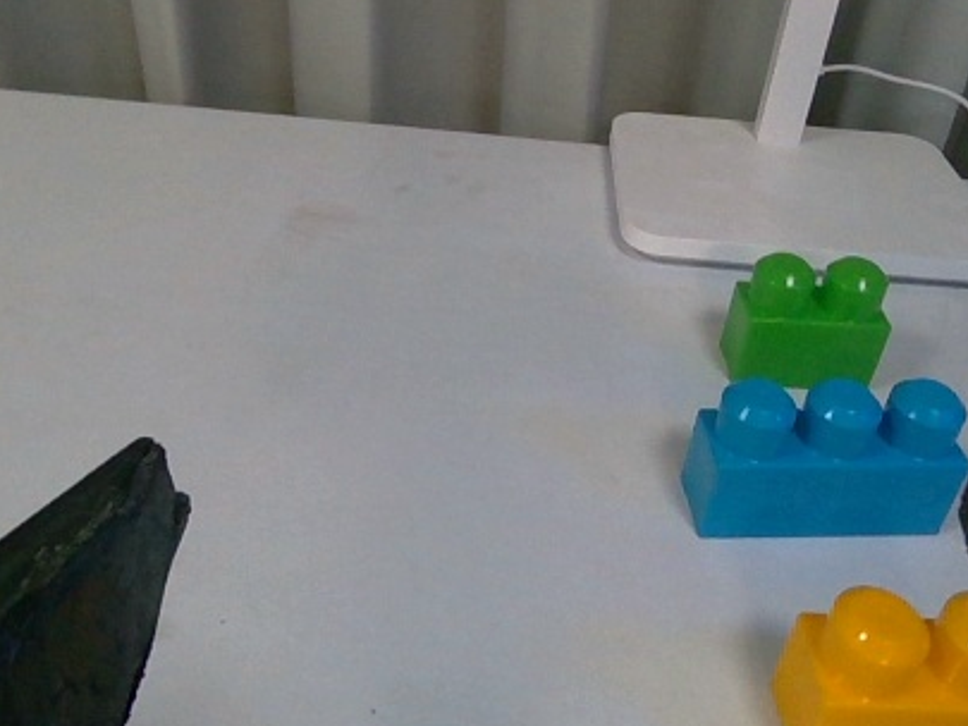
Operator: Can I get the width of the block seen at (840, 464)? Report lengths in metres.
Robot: About 0.056 metres.
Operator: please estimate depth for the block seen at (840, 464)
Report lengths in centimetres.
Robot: About 33.1 centimetres.
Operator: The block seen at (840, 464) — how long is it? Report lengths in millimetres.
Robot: About 96 millimetres.
